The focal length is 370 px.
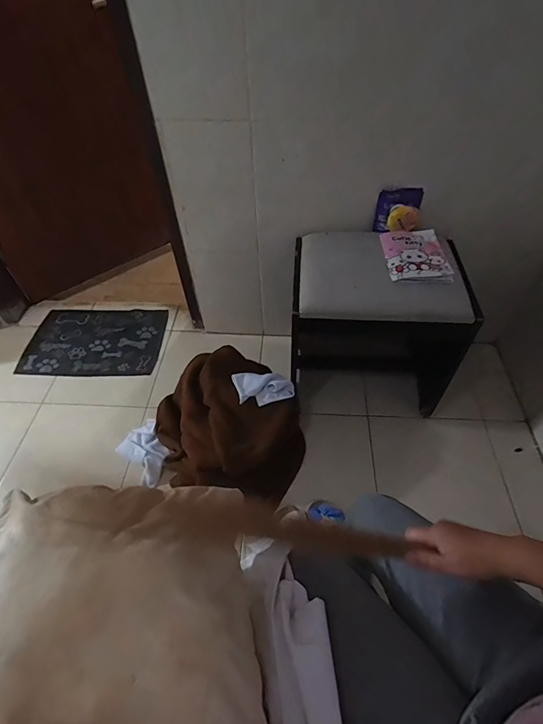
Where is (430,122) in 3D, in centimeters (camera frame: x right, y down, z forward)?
(37.9, -57.1, 89.1)

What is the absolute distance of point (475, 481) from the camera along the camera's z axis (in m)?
1.146

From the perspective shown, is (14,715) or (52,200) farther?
(52,200)

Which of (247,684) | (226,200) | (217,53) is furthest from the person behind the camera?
(226,200)

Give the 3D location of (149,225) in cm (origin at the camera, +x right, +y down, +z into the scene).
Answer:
(-55.7, -62.5, 170.8)

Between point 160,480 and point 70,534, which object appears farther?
point 160,480

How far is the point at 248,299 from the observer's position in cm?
138.7

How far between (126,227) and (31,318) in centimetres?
57.9

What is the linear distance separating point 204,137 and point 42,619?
104.7cm

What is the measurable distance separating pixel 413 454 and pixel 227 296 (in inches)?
33.52

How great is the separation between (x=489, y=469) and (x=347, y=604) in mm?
846

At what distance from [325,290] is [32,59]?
4.165ft

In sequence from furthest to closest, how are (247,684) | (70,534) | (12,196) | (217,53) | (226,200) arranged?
(12,196), (226,200), (217,53), (70,534), (247,684)

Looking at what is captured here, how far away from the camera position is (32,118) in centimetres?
133.5

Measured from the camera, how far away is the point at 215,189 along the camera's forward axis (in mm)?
1084

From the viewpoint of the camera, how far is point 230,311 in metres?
1.444

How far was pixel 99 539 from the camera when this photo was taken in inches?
17.53

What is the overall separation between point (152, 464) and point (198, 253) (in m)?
0.708

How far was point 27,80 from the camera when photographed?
1266 millimetres

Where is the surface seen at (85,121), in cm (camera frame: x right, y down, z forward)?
(-69.0, -89.2, 138.6)

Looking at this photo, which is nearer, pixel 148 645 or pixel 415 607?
pixel 148 645

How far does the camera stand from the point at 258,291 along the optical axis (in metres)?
1.351

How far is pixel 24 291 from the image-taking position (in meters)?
1.614
